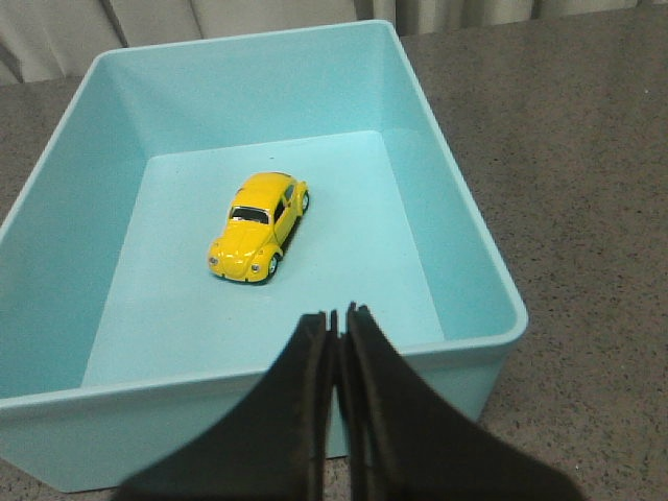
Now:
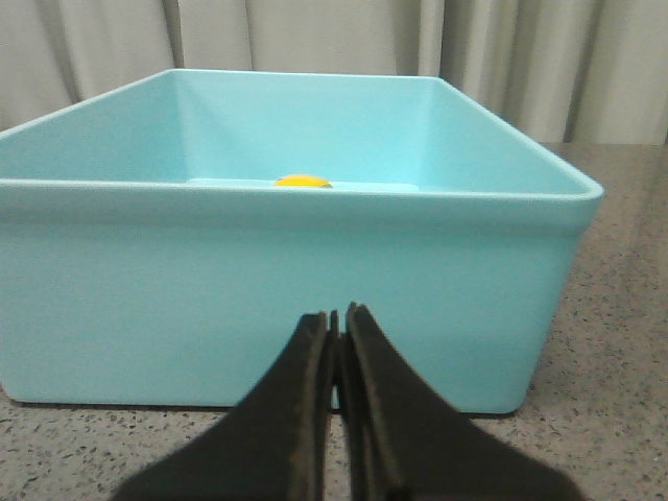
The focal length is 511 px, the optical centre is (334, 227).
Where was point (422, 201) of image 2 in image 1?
hidden
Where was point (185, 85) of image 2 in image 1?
[123, 68]
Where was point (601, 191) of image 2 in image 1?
[526, 320]
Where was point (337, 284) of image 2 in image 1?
hidden
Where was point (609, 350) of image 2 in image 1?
[550, 344]
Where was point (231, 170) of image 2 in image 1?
[190, 142]
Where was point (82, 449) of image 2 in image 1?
out of view
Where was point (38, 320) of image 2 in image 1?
[64, 458]
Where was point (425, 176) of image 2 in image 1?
[386, 127]
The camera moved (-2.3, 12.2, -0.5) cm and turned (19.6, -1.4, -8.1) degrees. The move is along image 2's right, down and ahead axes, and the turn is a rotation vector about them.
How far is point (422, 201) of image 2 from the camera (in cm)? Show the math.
Same point in image 1: hidden, so can't triangulate
Depth ≈ 16.8 cm
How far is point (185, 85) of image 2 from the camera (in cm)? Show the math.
Same point in image 1: (123, 68)
Lens distortion: small
Corrected for the turn = (123, 68) rotated by (-19.6, 1.4, 8.1) degrees = (159, 222)
Shift in y = 222 − 85 = 137 px
Pixels from centre = 222 − 227 = -5 px
Depth = (focal length × move down − pixels from centre × move ahead) / shift = (511 × 12.2 − (-5) × (-0.5)) / 137 = (6234.2 − 2.5) / 137 = 6231.7 / 137 = 45.5 cm
